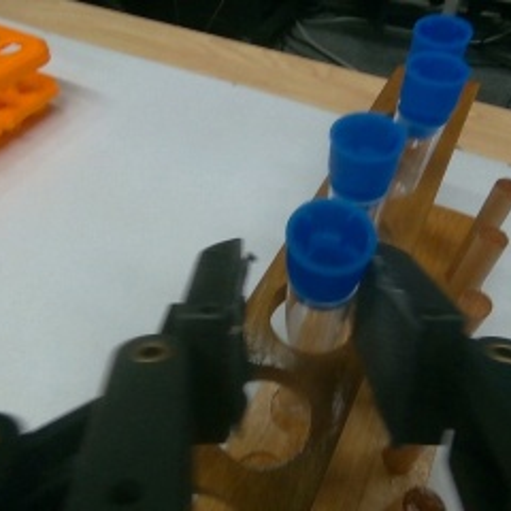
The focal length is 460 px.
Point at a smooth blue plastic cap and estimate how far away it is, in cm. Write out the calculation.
Position in the image: (367, 133)
Edges: (366, 113), (366, 203)
Size in the image = 203 - 113 = 90 px
Real size ≈ 1.7 cm
Depth = focal length · real size / size in the image = 460 · 1.7 / 90 = 8.7 cm
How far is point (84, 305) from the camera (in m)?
0.23
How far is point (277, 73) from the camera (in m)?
0.40
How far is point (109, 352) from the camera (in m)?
0.21
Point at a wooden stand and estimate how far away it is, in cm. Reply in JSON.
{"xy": [307, 458], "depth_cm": 9.3}
